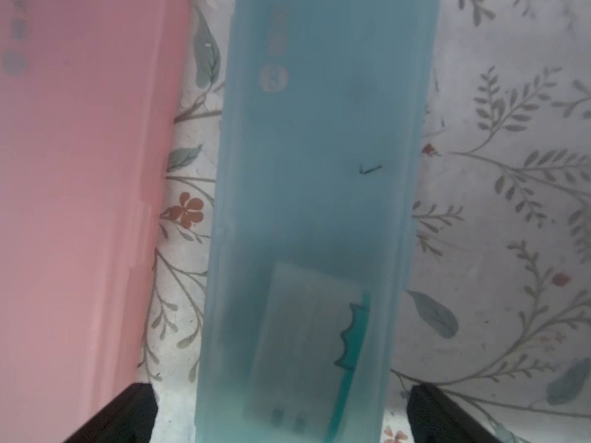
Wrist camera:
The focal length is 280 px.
Which side of centre, right or left, is the only one the pink case at pixel (84, 67) is present in?
A) left B) right
A
Which direction, left or right, would a camera pan that heads toward the pink case at pixel (84, 67)?
A) left B) right
A
